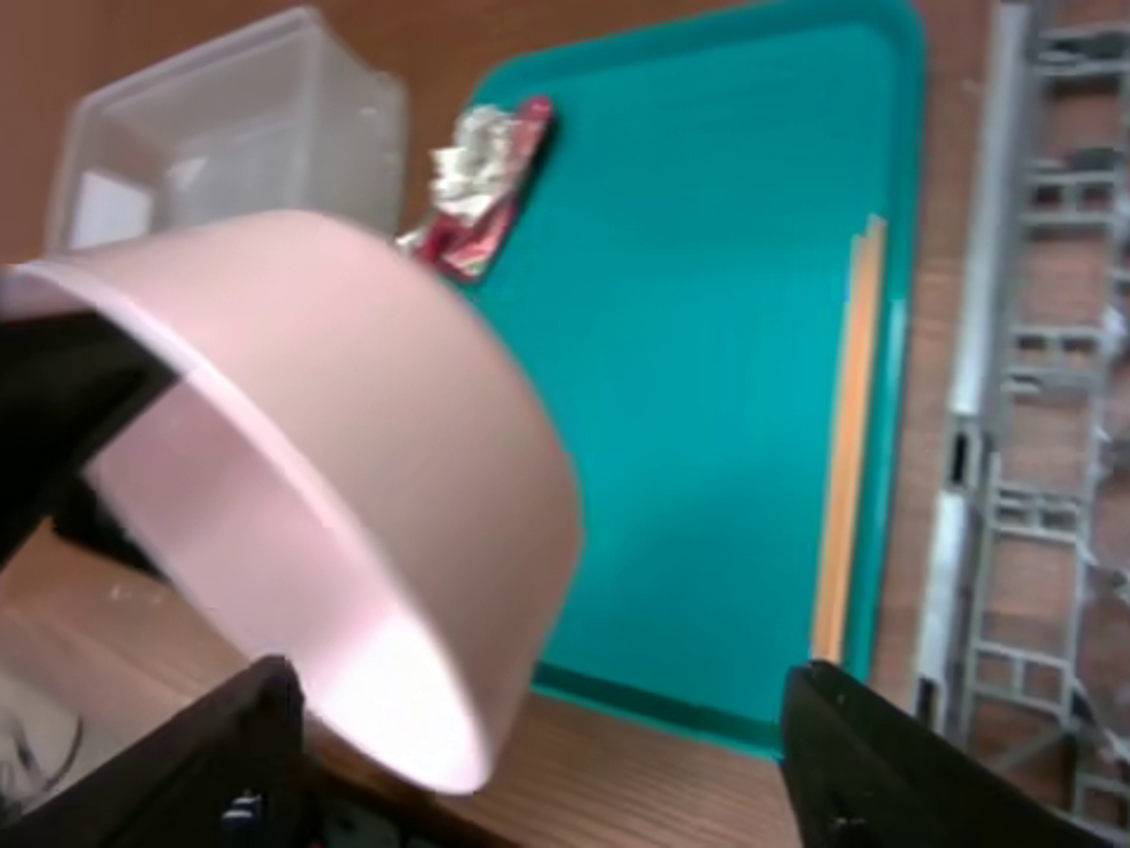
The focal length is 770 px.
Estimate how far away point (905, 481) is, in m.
0.374
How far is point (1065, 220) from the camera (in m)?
0.342
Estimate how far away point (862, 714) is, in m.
0.076
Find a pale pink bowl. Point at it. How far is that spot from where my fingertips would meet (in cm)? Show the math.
Where the fingertips would meet: at (540, 700), depth ≈ 9.5 cm
Pale pink bowl: at (337, 484), depth ≈ 9.4 cm
Ahead = object depth - fingertip depth = 9.4 - 9.5 = -0.1 cm
Right of the fingertips ≈ -2.5 cm
Down from the fingertips ≈ -2.7 cm
Straight-line distance = √(ahead² + right² + down²) = √((-0.1)² + (-2.5)² + (-2.7)²) = 3.7 cm
